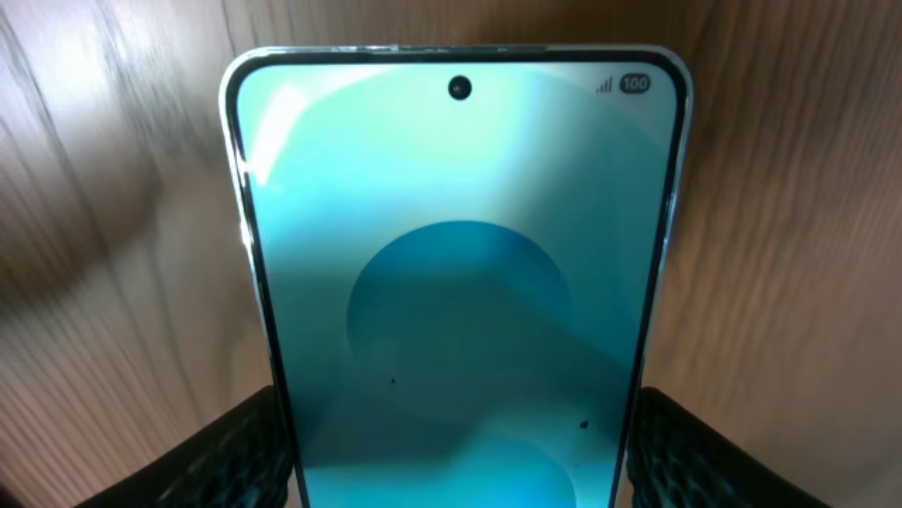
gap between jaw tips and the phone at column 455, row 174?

5.1cm

